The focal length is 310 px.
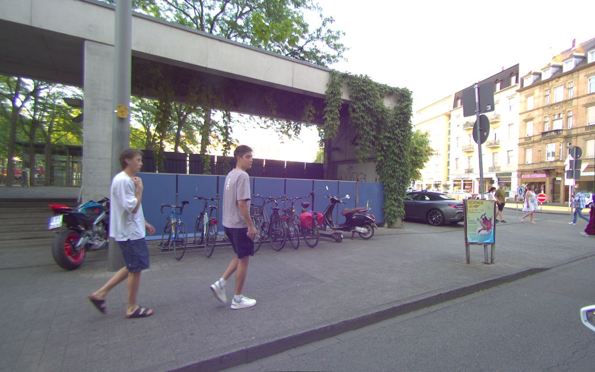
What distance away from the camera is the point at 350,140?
1280 cm

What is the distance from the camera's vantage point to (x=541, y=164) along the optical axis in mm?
40541

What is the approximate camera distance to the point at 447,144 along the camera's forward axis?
64.1 m

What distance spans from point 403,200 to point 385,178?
3.23 meters

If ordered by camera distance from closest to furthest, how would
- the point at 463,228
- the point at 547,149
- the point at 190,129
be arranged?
the point at 463,228 → the point at 190,129 → the point at 547,149

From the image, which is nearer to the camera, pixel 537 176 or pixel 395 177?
pixel 395 177

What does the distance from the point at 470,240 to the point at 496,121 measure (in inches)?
2086

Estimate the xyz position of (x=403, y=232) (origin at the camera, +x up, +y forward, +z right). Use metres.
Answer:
(-1.36, 9.76, 3.31)

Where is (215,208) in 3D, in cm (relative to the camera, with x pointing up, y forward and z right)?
(-23, 356, -98)

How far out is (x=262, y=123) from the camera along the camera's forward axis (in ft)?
75.2

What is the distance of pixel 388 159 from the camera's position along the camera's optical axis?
1103cm

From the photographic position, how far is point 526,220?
1419 centimetres

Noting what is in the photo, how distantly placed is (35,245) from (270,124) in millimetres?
15215

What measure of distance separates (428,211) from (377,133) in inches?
179

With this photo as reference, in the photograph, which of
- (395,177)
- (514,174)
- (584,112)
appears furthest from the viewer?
(514,174)

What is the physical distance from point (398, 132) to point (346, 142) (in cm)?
263

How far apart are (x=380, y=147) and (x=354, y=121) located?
1.56 meters

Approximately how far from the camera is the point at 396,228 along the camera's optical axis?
10588mm

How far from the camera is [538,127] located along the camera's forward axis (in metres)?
42.2

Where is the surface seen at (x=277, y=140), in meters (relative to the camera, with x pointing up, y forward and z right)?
(3.11, 20.91, -1.53)

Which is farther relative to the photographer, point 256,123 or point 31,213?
point 256,123

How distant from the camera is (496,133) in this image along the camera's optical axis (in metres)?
49.5

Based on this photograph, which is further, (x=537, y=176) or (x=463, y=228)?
(x=537, y=176)
